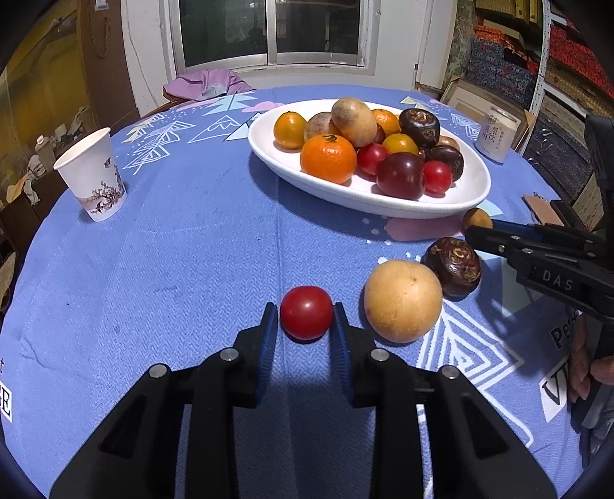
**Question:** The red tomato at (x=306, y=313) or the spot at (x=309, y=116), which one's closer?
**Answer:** The red tomato at (x=306, y=313).

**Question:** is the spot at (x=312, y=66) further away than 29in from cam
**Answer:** Yes.

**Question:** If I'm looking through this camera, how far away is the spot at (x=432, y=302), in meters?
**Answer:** About 0.104m.

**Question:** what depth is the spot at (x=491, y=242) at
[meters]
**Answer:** About 0.129m.

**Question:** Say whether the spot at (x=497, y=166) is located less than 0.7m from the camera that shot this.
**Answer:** Yes.

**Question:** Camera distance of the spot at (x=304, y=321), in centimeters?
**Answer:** About 10.8cm.

